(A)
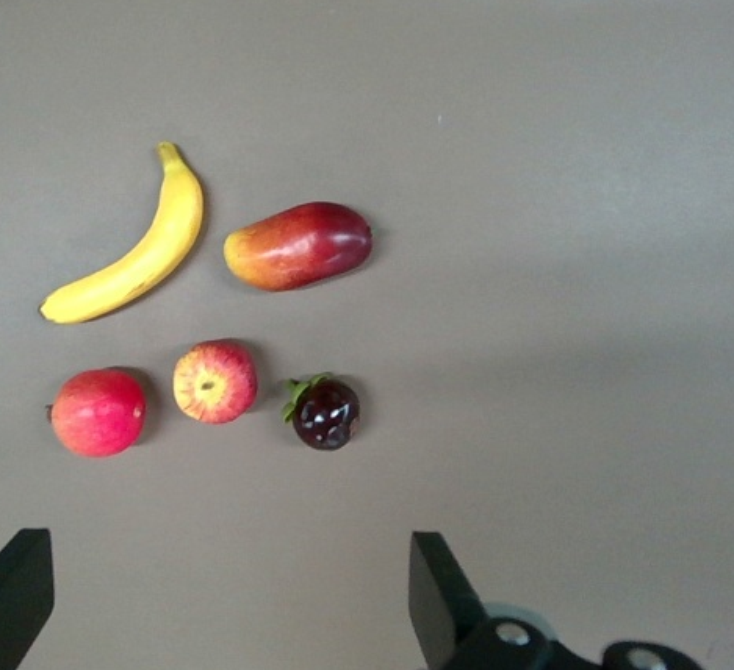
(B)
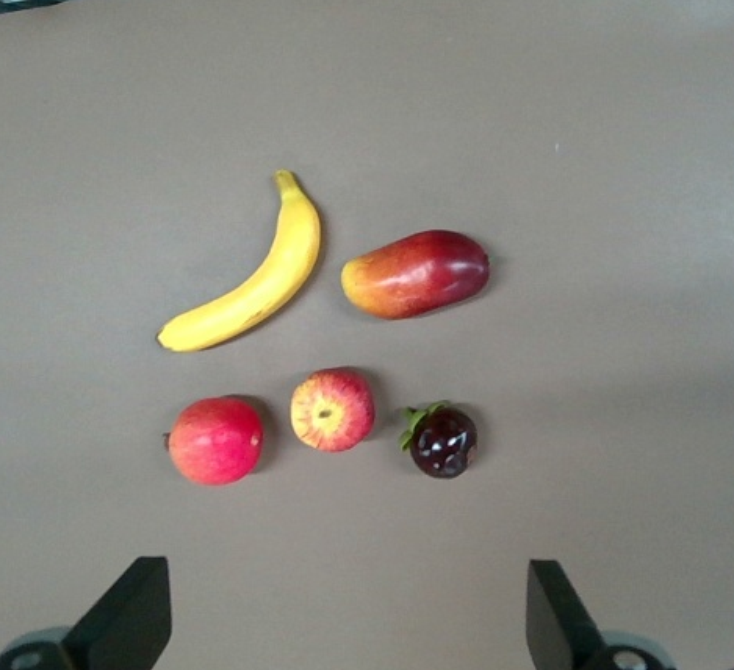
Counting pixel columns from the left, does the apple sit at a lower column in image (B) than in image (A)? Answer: No
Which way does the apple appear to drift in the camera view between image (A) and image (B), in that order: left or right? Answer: Right
